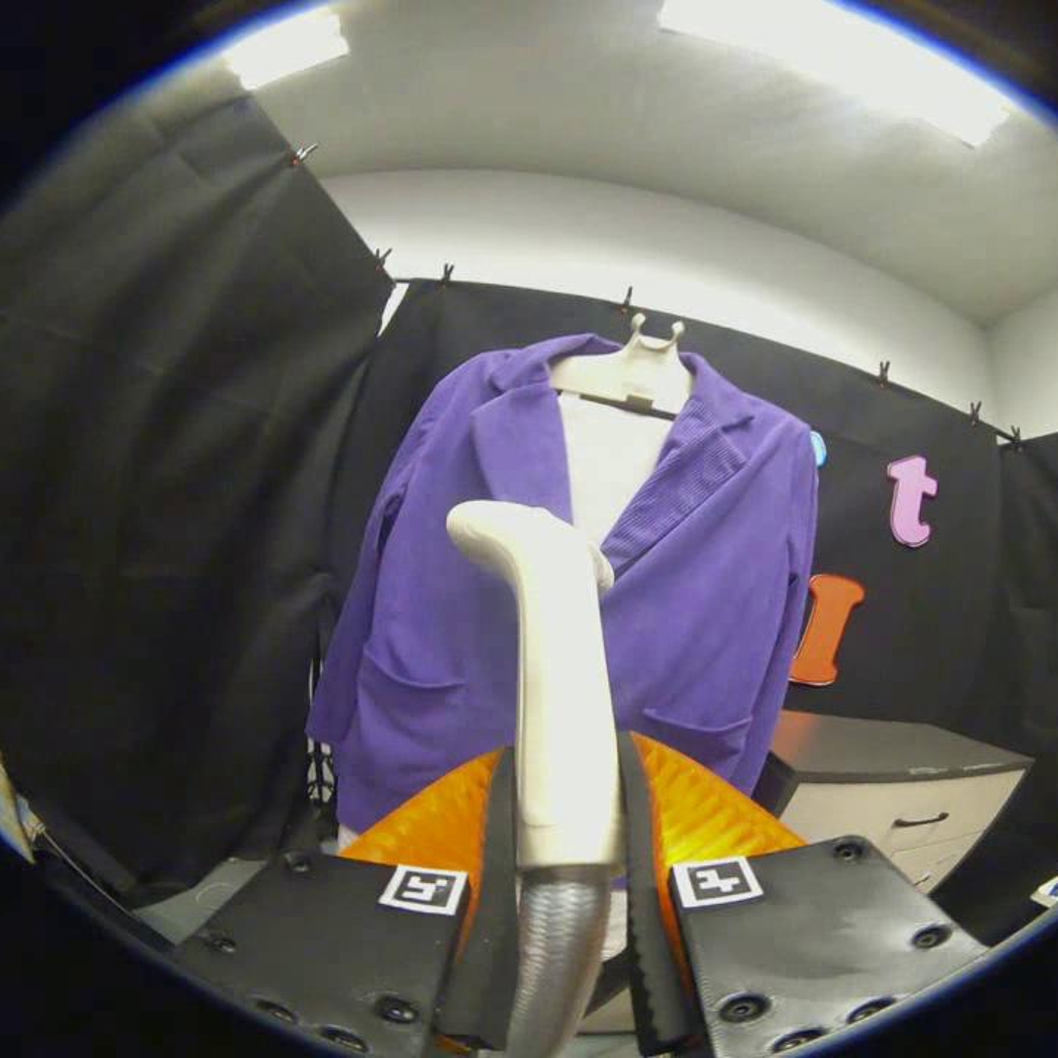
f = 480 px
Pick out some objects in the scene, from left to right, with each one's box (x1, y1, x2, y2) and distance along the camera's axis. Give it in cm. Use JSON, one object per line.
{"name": "purple blazer", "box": [307, 335, 817, 832], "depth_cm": 43.4}
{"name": "black curtain", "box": [329, 281, 999, 726], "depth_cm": 105.3}
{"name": "white garment hanger", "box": [551, 313, 694, 417], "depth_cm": 50.2}
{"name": "white drawer cabinet", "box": [755, 711, 1033, 892], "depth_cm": 44.8}
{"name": "orange letter", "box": [791, 575, 866, 686], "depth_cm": 108.8}

